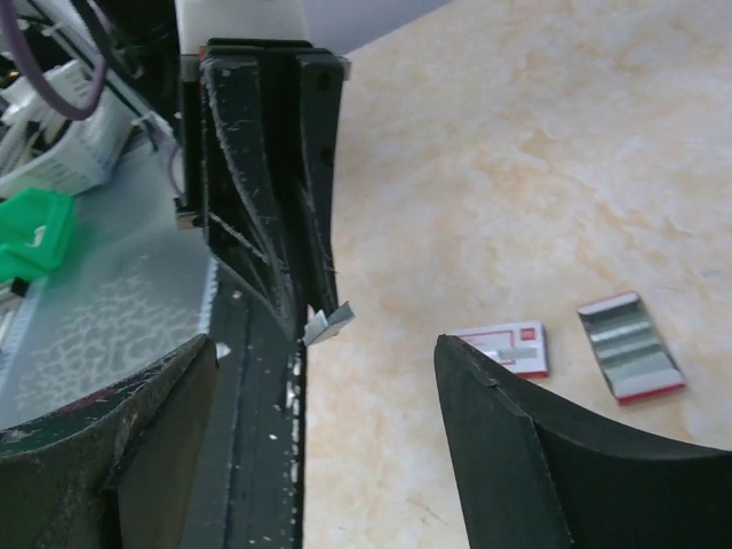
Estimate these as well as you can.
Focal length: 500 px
Operator: How long would a straight line from the point at (x=185, y=78) to the point at (x=368, y=404) be? Report lengths in inches. Roughly is fine.
Robot: 11 inches
Operator: Tell me the distance from the viewpoint to the point at (x=368, y=404). Report lengths in inches. Roughly is fine.
Robot: 16 inches
Operator: Say the depth of the point at (x=706, y=136). Report lengths in inches. Roughly is fine.
Robot: 16 inches
Operator: What is the range offset of the point at (x=421, y=37) behind the point at (x=414, y=389)? Report lengths in inches. Roughly is fine.
Robot: 11 inches
Operator: The point at (x=572, y=519) — depth? Report lengths in inches. Roughly is fine.
Robot: 3 inches
Operator: How far does the point at (x=31, y=311) sit from the point at (x=414, y=389)? Report lengths in inches. Roughly is fine.
Robot: 25 inches
Operator: I need to know which of the point at (x=31, y=311) and the point at (x=185, y=78) is farther from the camera.
Robot: the point at (x=31, y=311)
